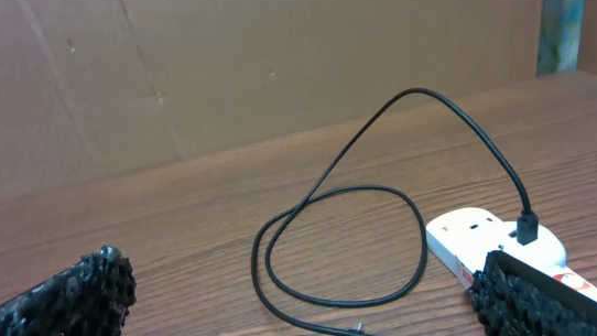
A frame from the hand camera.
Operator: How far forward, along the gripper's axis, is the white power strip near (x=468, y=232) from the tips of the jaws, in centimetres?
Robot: 17.7 centimetres ahead.
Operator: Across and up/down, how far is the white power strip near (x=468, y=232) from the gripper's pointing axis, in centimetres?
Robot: Shift 13.8 centimetres right and 13.5 centimetres down.
